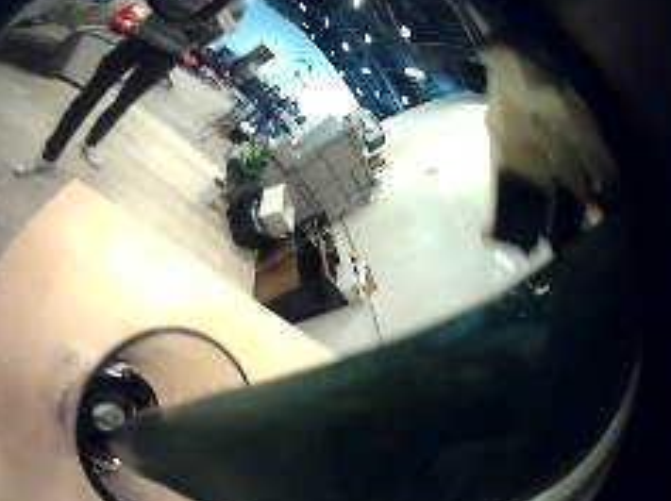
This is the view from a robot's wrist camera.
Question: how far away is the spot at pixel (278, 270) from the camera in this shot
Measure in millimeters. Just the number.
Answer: 1773

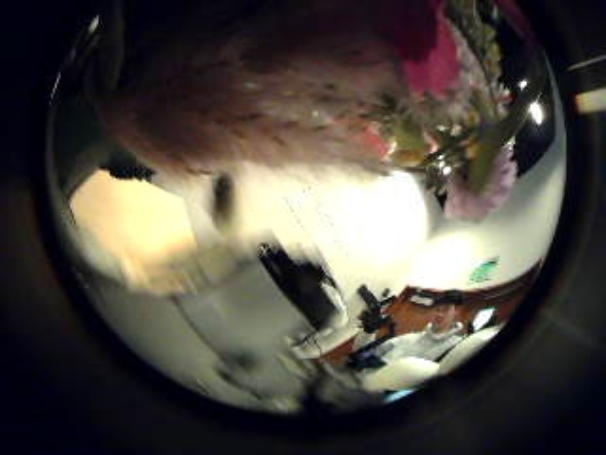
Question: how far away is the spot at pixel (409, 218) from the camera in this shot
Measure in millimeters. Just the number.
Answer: 1515

